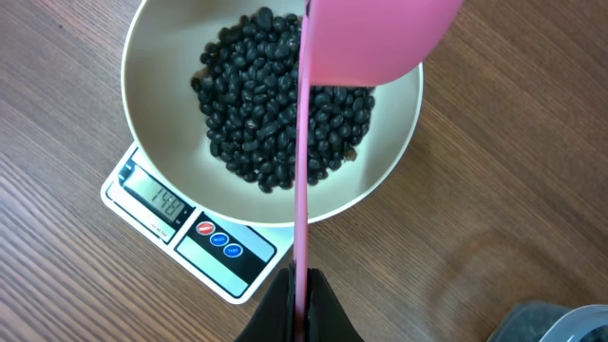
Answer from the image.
<question>Please compare the spot at (481, 247) and the white bowl at (162, 142) and say which is nearer to the camera.</question>
<answer>the white bowl at (162, 142)</answer>
<question>What's the depth of the small white scale at (228, 261) in this frame? Give it in inches. A rough figure will do.</question>
<answer>10 inches</answer>
<question>The spot at (485, 269) further away than the spot at (206, 125)? Yes or no?</question>
<answer>yes</answer>
<question>What's the range from the camera to the spot at (383, 201)? Give it in inches. A rough figure will do.</question>
<answer>11 inches</answer>
<question>Which one is farther, camera-wise: the spot at (553, 80) or the spot at (217, 153)?</question>
<answer>the spot at (553, 80)</answer>
<question>Could you tell me how far apart the white bowl at (162, 142) and the spot at (206, 125) really are? Give it in inches. A rough figure will do.</question>
<answer>2 inches</answer>
